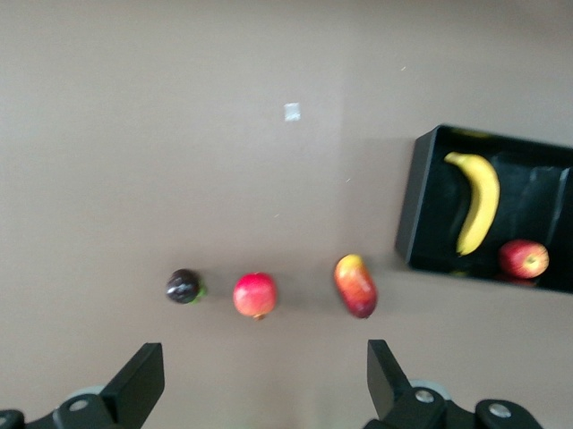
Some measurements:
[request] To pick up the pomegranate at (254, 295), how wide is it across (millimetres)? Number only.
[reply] 77
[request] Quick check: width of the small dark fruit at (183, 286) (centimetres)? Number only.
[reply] 6.8
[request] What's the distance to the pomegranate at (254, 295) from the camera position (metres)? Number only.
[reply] 0.599
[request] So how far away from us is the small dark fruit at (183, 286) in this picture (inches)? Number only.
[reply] 23.8
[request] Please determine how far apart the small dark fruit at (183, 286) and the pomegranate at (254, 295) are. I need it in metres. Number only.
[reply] 0.127
